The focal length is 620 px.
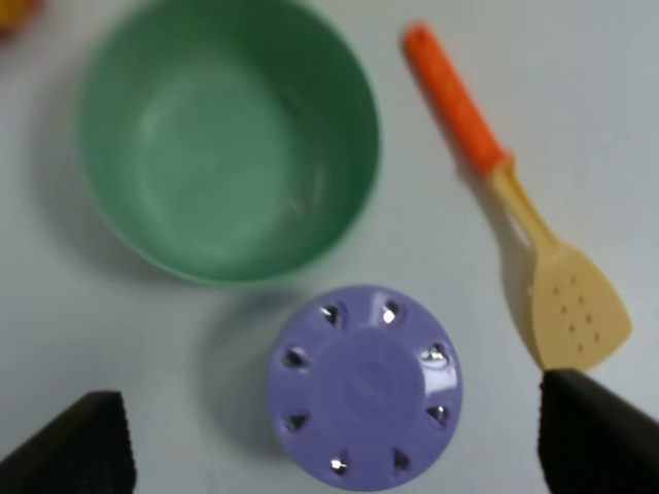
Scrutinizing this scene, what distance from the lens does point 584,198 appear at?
0.304 metres

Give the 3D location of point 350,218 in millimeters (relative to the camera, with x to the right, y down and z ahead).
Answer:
(9, -10, 269)

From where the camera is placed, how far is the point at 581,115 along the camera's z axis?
0.308 m

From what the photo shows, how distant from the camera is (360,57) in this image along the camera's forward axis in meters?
0.303

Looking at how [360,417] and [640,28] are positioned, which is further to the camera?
[640,28]

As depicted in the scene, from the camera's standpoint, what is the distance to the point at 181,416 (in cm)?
26.9

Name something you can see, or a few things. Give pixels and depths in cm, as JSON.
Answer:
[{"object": "lavender-lidded container", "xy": [363, 387], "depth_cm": 22.1}]

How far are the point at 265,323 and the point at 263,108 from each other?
98 mm

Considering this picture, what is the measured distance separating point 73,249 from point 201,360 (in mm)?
73

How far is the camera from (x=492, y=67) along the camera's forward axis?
12.09 inches

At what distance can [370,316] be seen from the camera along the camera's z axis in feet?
0.739

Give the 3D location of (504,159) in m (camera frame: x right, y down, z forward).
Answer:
(0.082, -0.039, 0.296)

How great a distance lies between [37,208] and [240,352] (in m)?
0.107

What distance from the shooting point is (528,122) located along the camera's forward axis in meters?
0.305

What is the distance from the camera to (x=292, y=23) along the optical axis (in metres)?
0.263

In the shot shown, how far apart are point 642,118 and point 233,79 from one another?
0.200m

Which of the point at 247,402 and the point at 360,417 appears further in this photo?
the point at 247,402

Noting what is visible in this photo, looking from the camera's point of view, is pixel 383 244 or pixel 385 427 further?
pixel 383 244
